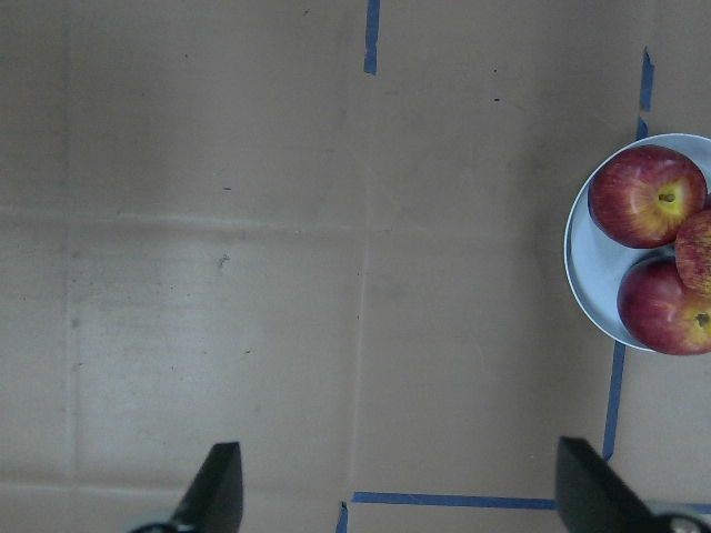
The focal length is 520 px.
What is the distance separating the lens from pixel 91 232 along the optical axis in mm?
434

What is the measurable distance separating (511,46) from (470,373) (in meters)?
0.28

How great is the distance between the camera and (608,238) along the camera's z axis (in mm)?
433

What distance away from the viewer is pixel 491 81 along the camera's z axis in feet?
1.40

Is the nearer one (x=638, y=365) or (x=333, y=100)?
(x=333, y=100)

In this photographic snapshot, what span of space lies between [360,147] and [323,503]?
317mm

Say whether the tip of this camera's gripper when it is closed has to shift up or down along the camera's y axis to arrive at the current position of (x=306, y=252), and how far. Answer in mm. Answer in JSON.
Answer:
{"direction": "up", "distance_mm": 71}

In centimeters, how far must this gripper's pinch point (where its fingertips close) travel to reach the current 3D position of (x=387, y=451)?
31.7

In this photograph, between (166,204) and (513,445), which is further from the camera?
(513,445)

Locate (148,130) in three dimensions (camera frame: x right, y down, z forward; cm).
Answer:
(-17.3, -11.4, 42.6)

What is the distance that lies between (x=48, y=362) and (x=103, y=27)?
0.29 m

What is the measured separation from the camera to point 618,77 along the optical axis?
42.8 centimetres

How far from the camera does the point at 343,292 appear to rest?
17.46 inches

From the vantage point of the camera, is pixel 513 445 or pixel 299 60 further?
pixel 513 445

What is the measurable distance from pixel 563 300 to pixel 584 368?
6.4cm

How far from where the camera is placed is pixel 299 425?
45.5 cm

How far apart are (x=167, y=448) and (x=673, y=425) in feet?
1.49

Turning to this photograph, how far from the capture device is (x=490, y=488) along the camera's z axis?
1.528 ft

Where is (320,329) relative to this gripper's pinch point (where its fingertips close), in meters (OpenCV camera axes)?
(-0.044, -0.005, 0.286)

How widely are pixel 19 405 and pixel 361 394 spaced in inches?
11.75

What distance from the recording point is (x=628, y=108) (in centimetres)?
43.1

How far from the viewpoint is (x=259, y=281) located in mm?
441

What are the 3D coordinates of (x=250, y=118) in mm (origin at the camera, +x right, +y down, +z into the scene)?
(-88, -124, 427)

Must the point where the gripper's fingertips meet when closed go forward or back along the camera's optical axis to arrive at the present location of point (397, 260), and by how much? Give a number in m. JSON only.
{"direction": "forward", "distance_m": 0.281}

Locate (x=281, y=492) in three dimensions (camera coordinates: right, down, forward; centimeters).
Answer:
(-6.8, 20.1, 46.1)
